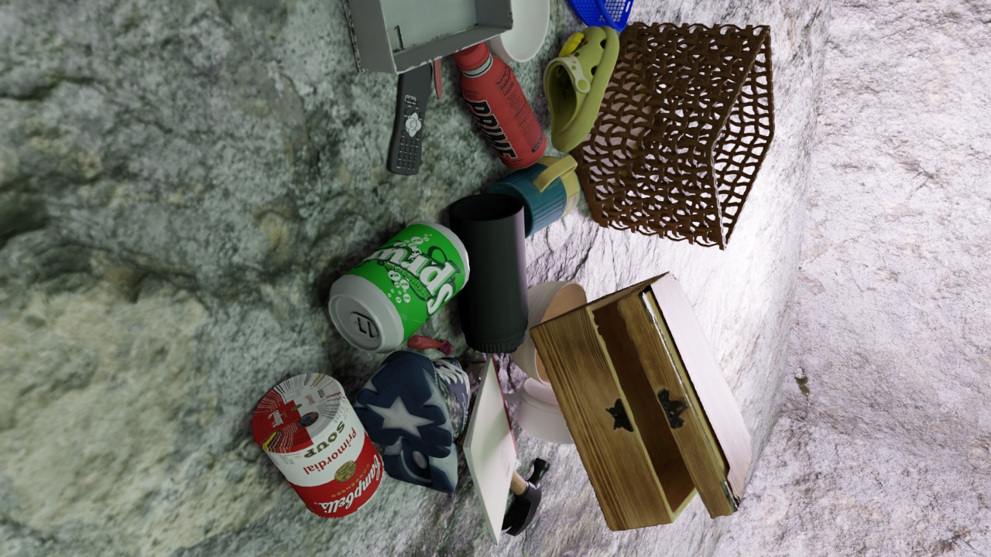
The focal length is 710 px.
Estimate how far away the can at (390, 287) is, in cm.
71.8
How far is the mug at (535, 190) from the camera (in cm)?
88.8
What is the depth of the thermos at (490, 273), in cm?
86.0
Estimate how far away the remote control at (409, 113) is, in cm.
73.2
